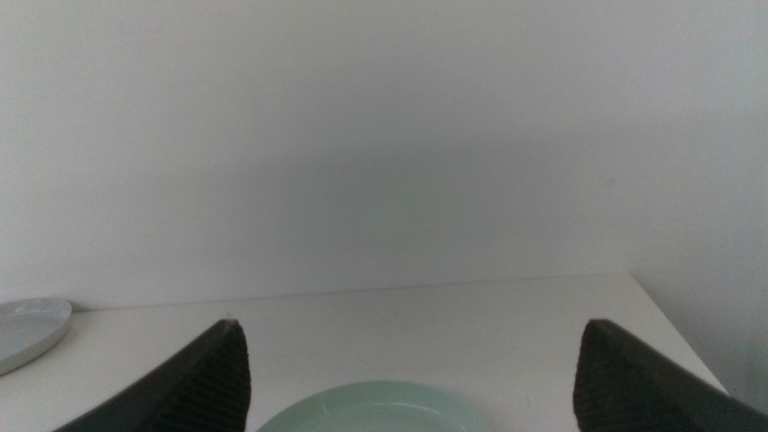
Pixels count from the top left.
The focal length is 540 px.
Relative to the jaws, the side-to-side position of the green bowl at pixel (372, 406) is 15 millimeters to the left.
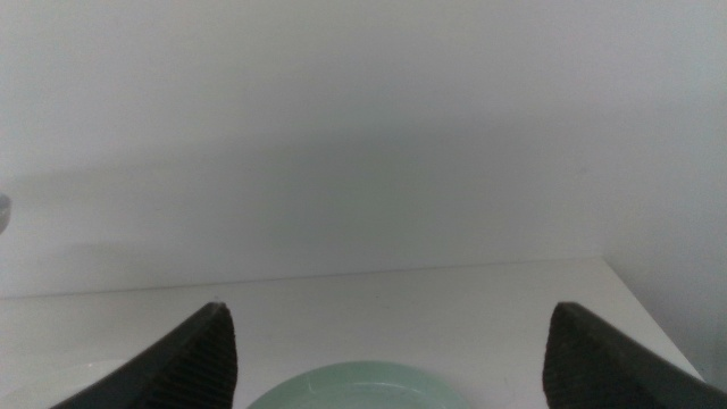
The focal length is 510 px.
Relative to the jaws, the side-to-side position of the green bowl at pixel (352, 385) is 14 millimeters to the left.
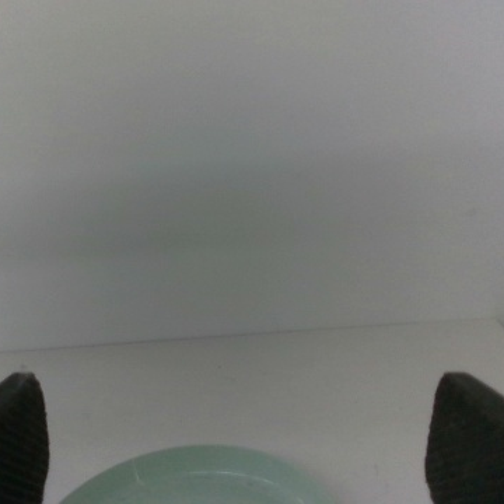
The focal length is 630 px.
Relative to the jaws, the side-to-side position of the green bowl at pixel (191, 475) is 15 millimeters to the left.
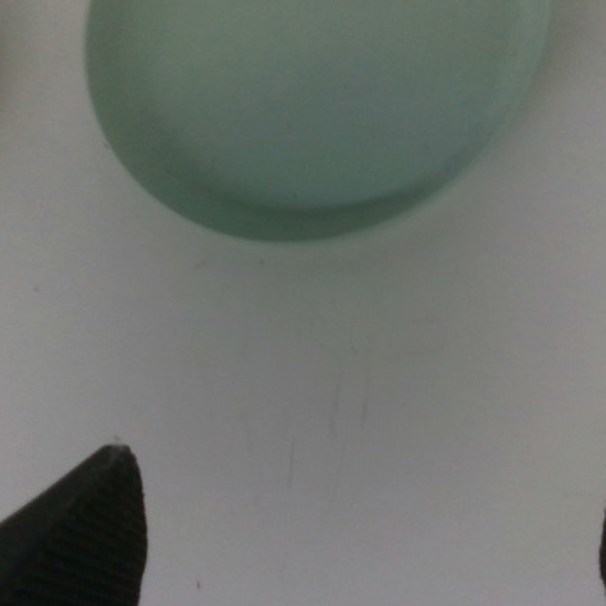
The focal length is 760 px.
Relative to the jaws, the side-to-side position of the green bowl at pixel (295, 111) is 21 millimeters to the left.
